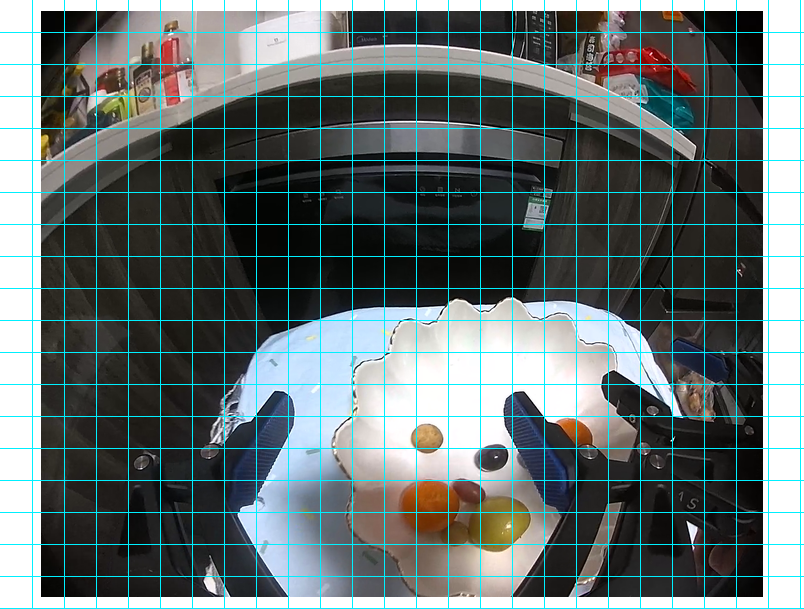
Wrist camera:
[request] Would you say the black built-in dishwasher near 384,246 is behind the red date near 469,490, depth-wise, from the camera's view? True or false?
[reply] True.
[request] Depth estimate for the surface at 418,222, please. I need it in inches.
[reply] Around 17.5 inches.
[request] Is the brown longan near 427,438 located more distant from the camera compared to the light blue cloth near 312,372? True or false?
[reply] False.
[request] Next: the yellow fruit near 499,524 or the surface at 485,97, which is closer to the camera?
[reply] The yellow fruit near 499,524.
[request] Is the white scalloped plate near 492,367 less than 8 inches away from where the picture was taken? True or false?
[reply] False.
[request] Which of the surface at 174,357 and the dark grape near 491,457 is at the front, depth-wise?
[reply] The dark grape near 491,457.
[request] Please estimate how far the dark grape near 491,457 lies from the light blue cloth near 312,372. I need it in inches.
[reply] Around 8.2 inches.
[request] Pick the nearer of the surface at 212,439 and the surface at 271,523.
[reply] The surface at 271,523.
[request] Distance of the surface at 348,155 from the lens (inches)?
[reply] Around 14.1 inches.
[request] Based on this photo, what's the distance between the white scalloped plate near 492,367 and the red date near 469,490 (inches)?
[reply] Around 5.3 inches.
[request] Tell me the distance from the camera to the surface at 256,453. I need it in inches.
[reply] Around 2.9 inches.
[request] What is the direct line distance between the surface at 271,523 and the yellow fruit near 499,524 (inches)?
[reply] Around 7.6 inches.
